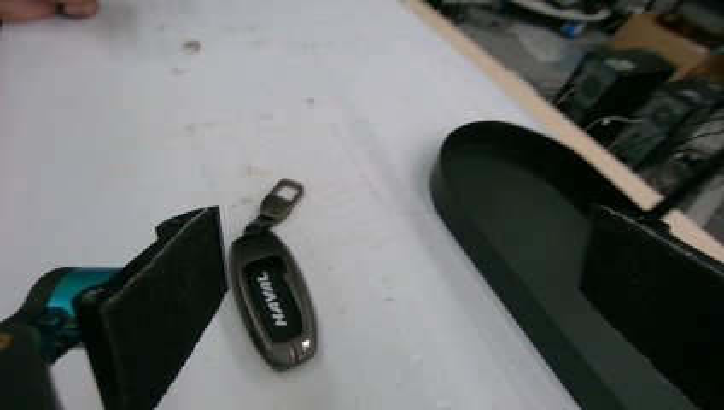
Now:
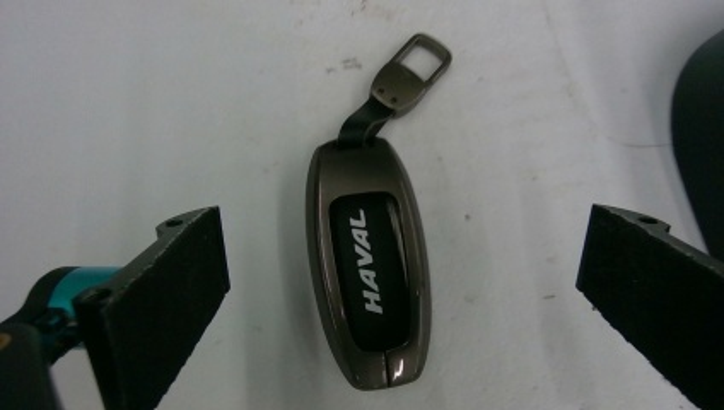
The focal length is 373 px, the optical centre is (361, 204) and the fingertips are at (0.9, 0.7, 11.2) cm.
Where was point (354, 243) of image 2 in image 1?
[262, 290]
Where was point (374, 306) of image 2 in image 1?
[281, 322]
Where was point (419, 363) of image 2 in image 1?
[313, 343]
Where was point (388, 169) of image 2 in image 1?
[276, 245]
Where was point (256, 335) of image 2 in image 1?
[206, 363]
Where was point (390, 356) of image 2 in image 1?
[294, 344]
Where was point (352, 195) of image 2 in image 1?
[256, 261]
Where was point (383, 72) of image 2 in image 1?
[265, 201]
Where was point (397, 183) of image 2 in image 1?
[283, 251]
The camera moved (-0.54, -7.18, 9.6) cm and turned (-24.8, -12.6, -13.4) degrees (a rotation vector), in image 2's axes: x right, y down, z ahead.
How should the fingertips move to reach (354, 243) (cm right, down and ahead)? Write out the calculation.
Same point in image 1: (262, 290)
Lens distortion: small
With the camera's turn undone = (262, 290) rotated by (24.8, 12.6, 13.4) degrees = (349, 111)
Disparity in y = 111 - 243 = -132 px
Pixels from centre = 111 - 204 = -93 px
Depth = (focal length × move down - pixels from centre × move ahead) / disparity = (373 × (-7.18) - (-93) × 9.6) / (-132) = (-2678.14 - (-892.8)) / (-132) = -1785.34 / (-132) = 13.5 cm
Right of the camera = (x - centre x) × depth / focal length = (354 - 361) × 13.5 / 373 = -0.3 cm
Down from the camera = (y - centre y) × depth / focal length = (243 - 204) × 13.5 / 373 = 1.4 cm
From the fingertips = (right, down, depth) - fingertips = (-0.3, 1.4, 13.5) - (0.9, 0.7, 11.2) = (-1.2, 0.7, 2.3) cm
Between the fingers? no
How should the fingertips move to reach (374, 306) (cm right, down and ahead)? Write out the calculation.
Same point in image 1: (281, 322)
Lens distortion: small
With the camera's turn undone = (281, 322) rotated by (24.8, 12.6, 13.4) degrees = (361, 146)
Disparity in y = 146 - 306 = -160 px
Pixels from centre = 146 - 204 = -58 px
Depth = (focal length × move down - pixels from centre × move ahead) / disparity = (373 × (-7.18) - (-58) × 9.6) / (-160) = (-2678.14 - (-556.8)) / (-160) = -2121.34 / (-160) = 13.3 cm
Right of the camera = (x - centre x) × depth / focal length = (374 - 361) × 13.3 / 373 = 0.5 cm
Down from the camera = (y - centre y) × depth / focal length = (306 - 204) × 13.3 / 373 = 3.6 cm
From the fingertips = (right, down, depth) - fingertips = (0.5, 3.6, 13.3) - (0.9, 0.7, 11.2) = (-0.4, 2.9, 2.1) cm
Between the fingers? no
